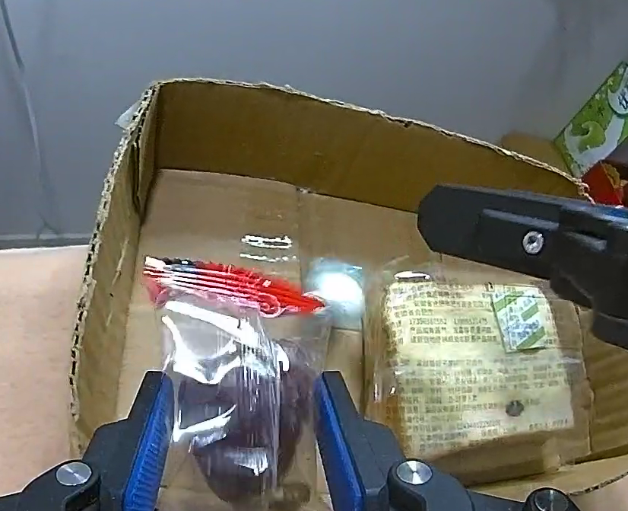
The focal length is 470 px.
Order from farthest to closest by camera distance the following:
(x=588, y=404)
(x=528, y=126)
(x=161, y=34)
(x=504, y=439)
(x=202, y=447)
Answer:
(x=528, y=126) → (x=161, y=34) → (x=588, y=404) → (x=504, y=439) → (x=202, y=447)

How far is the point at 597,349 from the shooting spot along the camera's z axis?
225 mm

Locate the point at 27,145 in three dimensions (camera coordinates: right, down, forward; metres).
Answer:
(-0.428, -0.171, 0.599)

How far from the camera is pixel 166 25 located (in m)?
0.494

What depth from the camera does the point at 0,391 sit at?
15.4 centimetres

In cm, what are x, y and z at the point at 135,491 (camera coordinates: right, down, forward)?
(-3.0, 4.1, 6.9)

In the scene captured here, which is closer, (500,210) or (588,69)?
(500,210)

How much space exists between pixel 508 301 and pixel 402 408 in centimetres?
8.1

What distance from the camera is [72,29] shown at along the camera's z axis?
1.501ft

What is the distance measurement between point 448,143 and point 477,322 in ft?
0.292

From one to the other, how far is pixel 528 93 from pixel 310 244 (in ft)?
2.229

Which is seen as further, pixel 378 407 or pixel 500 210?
pixel 378 407

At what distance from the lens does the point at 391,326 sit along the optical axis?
0.190 metres

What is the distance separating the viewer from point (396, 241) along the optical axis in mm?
253

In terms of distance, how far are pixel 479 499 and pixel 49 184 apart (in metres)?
0.793

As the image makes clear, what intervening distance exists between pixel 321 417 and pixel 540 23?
70.9 centimetres

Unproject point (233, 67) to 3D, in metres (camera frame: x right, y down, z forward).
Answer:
(-0.101, -0.249, 0.577)

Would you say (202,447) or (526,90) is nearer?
(202,447)

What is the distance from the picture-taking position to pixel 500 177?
245 millimetres

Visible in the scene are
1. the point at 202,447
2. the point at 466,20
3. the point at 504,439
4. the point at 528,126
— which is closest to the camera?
the point at 202,447

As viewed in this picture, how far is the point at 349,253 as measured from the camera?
9.36 inches

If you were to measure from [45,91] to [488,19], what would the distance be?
621mm

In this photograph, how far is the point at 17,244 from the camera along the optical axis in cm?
81.2
